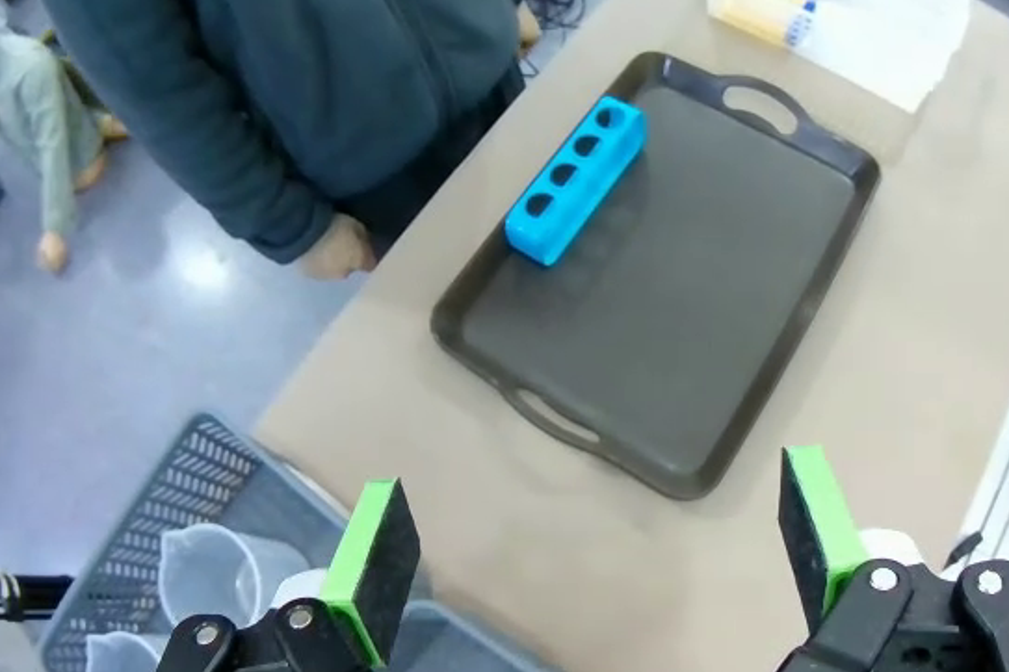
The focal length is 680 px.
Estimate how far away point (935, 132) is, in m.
0.644
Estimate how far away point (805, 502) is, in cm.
11.0
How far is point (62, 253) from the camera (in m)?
1.818
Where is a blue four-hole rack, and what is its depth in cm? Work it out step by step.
Pixel: (575, 179)
Endpoints: (520, 254), (633, 104)
Span in pixels = sqrt((633 - 520)^2 + (254 - 104)^2) = 188 px
True span: about 18.0 cm
Depth = focal length * true span / span in pixels = 680 * 18.0 / 188 = 65.1 cm
